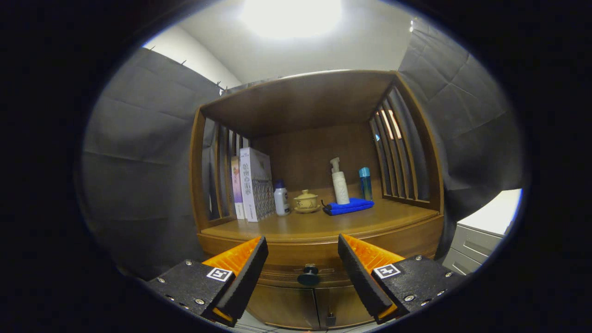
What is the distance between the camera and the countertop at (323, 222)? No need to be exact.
34 centimetres
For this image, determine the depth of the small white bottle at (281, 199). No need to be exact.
47 centimetres
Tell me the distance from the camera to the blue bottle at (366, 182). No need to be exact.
47 centimetres
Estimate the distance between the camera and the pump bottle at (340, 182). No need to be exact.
50 centimetres
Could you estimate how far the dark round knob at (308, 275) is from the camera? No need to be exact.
20 centimetres
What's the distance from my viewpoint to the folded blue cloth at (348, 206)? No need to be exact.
41 centimetres
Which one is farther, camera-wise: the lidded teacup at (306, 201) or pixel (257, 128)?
Pixel (257, 128)
